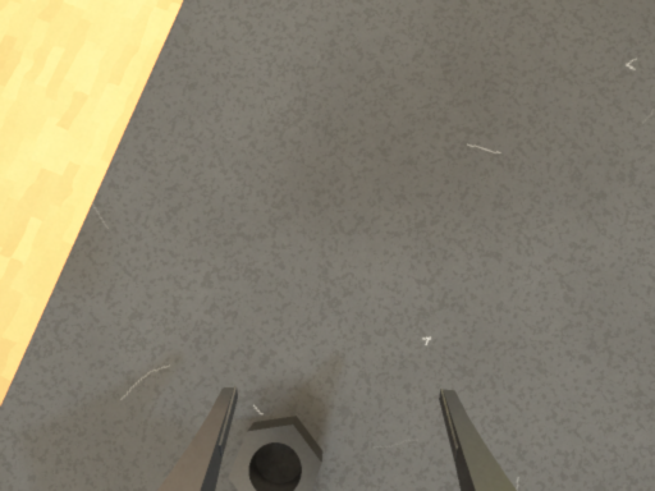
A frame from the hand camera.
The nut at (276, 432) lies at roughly 18.8 centimeters from the camera.
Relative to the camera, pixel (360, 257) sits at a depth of 21.5 centimeters.
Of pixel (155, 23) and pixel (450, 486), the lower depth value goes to pixel (450, 486).
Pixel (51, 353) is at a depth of 21.1 centimeters.
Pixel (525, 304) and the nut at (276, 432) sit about 12.0 centimeters from each other.
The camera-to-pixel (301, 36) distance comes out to 23.1 centimeters.
